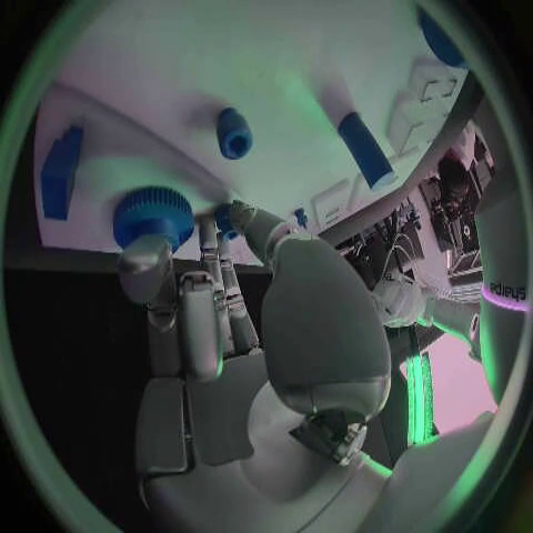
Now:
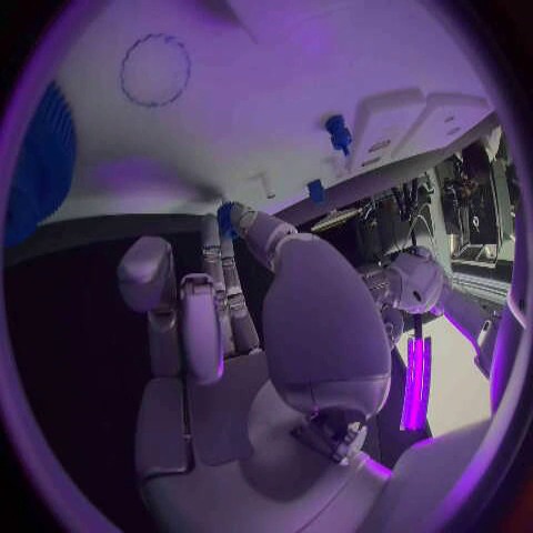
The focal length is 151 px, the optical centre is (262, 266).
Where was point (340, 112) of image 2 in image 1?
[300, 206]
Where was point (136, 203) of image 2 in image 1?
[192, 255]
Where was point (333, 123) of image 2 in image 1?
[297, 212]
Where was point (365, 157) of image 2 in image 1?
[327, 218]
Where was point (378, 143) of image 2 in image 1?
[332, 210]
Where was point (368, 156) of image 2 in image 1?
[328, 217]
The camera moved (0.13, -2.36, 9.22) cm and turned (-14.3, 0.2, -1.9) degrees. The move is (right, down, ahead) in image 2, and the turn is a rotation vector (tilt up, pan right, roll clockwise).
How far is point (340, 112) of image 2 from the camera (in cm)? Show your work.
Same point in image 1: (300, 206)
Lens distortion: too large to triangulate
Estimated depth ~ 6.9 cm
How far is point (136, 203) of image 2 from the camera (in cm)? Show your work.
Same point in image 1: (192, 255)
Lens distortion: too large to triangulate
Estimated depth ~ 8.2 cm
